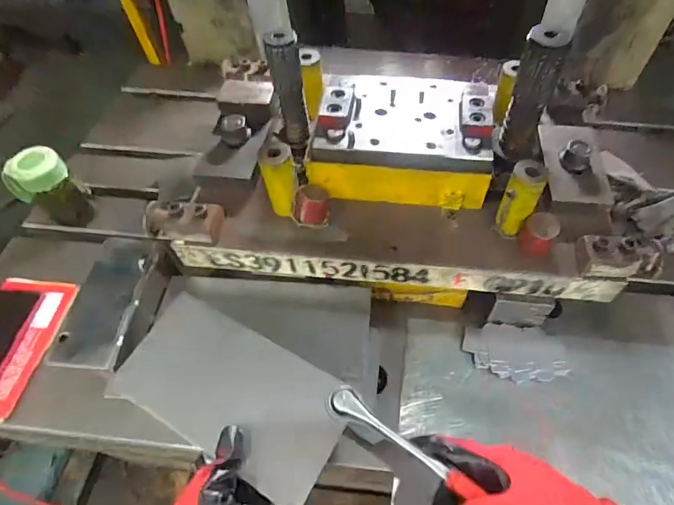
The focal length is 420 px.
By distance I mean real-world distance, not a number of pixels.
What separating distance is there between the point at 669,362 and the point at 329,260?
1.598ft

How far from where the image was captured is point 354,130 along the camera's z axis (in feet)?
1.753

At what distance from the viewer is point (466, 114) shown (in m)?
0.526

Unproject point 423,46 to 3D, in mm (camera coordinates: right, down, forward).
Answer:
(398, -937, 1871)

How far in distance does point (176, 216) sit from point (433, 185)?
32.7 cm

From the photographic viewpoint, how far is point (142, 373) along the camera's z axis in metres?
0.467

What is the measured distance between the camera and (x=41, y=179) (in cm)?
69.9

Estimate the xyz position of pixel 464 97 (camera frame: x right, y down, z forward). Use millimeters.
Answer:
(172, -208, 550)

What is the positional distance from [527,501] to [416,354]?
27.7cm

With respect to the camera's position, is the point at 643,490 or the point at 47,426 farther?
the point at 47,426

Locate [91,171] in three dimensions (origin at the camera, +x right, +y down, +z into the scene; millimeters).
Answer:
(-484, -161, 892)

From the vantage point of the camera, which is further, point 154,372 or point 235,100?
point 235,100

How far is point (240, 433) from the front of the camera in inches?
16.65

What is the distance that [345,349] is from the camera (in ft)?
1.712

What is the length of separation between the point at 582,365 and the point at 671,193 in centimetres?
33.6

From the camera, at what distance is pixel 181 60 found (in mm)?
1188

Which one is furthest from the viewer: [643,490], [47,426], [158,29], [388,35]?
[388,35]

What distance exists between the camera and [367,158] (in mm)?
527

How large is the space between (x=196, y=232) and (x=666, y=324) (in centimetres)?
66.6

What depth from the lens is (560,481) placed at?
0.321 meters

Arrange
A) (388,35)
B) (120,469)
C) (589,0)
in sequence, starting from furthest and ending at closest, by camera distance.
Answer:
(388,35), (120,469), (589,0)

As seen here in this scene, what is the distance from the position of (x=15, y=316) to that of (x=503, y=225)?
0.735 m

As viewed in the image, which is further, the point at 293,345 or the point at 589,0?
the point at 589,0
